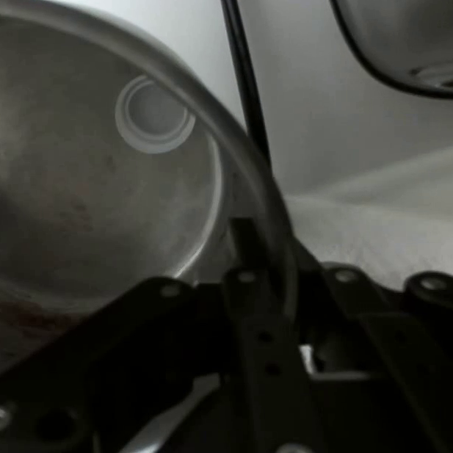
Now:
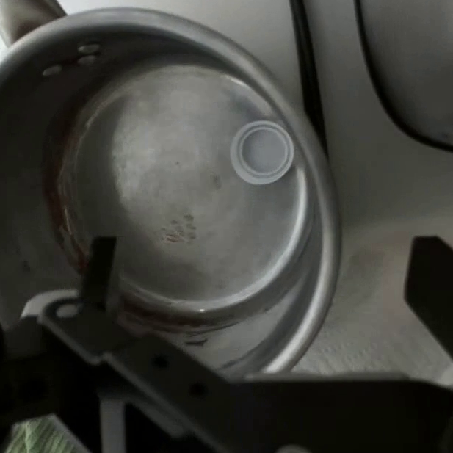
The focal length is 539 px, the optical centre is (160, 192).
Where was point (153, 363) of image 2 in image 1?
on the gripper
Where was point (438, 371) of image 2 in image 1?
hidden
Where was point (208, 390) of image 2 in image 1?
on the gripper
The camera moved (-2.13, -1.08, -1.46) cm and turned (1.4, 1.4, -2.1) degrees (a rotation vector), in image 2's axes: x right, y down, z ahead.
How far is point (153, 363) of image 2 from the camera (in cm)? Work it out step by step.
In image 1: it moves with the camera, so can't triangulate
Estimated depth ~ 9.0 cm
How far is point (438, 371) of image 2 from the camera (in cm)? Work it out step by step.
In image 1: hidden, so can't triangulate
Estimated depth ~ 24.3 cm
